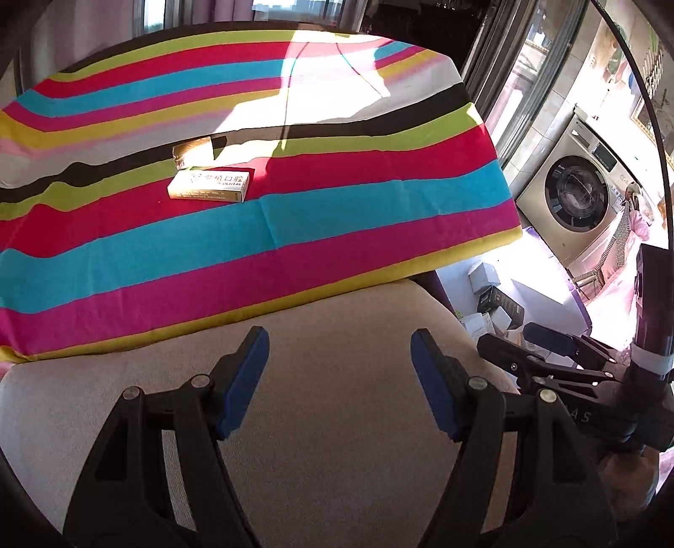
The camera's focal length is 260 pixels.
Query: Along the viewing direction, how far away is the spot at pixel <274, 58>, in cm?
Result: 39.6 cm from the camera.
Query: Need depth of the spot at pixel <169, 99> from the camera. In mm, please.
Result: Maybe 314 mm.
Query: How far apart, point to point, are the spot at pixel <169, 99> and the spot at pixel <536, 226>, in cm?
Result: That's roughly 197.3 cm.
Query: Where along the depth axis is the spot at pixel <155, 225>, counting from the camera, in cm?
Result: About 19.3 cm.
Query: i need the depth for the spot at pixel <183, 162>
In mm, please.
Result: Depth: 228 mm.
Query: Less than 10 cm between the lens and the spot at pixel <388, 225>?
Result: no
